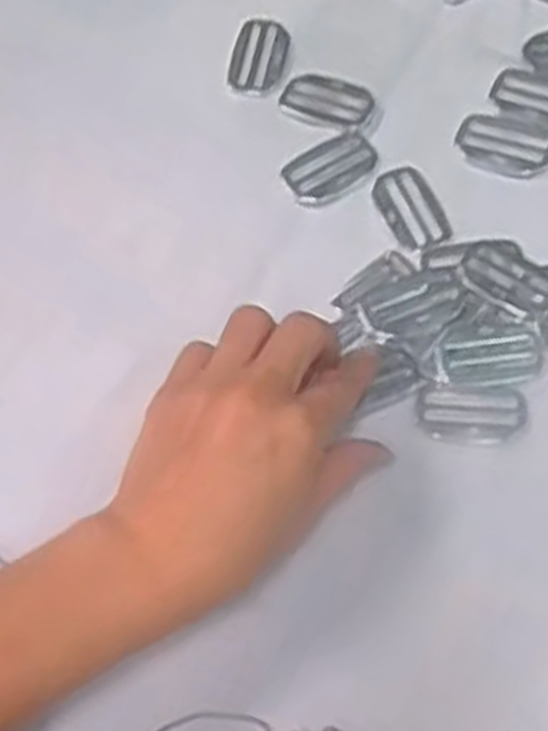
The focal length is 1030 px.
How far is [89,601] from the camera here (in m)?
0.34

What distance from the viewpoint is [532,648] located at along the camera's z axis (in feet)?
1.28

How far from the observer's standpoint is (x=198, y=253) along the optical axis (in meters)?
0.49

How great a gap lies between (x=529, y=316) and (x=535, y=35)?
163 millimetres

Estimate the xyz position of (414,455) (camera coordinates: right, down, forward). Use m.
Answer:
(0.059, 0.039, 0.430)

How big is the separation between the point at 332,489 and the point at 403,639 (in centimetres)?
6.7

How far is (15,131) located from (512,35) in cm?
25.1

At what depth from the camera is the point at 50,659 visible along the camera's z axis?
333 millimetres

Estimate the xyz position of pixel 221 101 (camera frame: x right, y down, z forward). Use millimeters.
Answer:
(-26, -128, 527)

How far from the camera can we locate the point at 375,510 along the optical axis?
417mm

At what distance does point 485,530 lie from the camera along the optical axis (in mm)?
413

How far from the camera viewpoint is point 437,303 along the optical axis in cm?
46.2

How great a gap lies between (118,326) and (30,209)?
7.4cm

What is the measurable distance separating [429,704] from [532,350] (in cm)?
16.4

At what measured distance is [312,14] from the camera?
55.6 centimetres

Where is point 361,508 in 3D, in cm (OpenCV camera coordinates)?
(3.6, 5.9, 41.7)

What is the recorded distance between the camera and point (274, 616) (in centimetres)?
39.8

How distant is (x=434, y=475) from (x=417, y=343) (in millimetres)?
62
